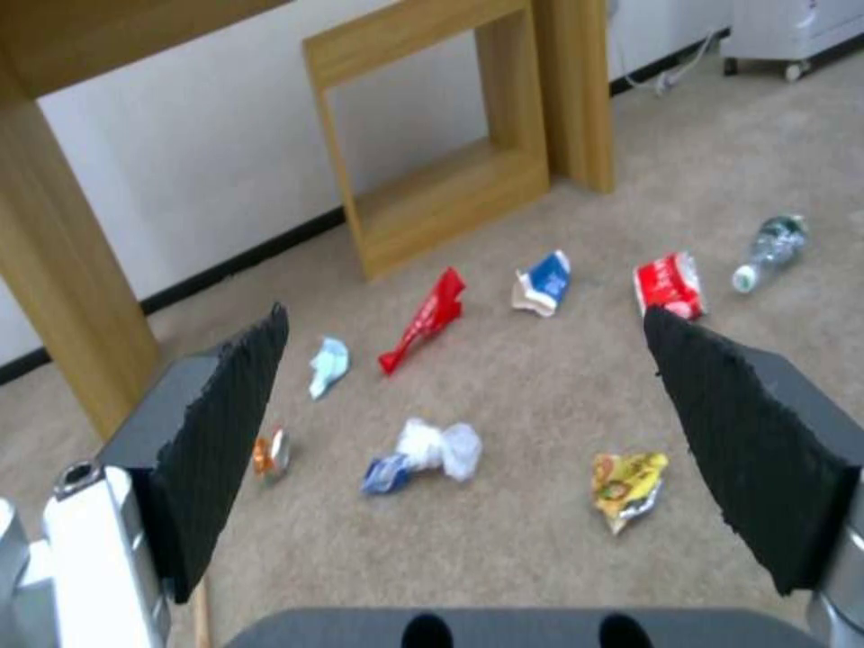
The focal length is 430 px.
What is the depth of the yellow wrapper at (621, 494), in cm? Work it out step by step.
Actual size ≈ 7.7 cm
Edge pixels: (592, 494), (658, 494)
Size in the image = 658 - 592 = 66 px
Distance = focal length * actual size / size in the image = 430 * 7.7 / 66 = 50.2 cm
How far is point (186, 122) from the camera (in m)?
1.387
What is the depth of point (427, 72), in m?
1.546
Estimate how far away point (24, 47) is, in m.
1.010
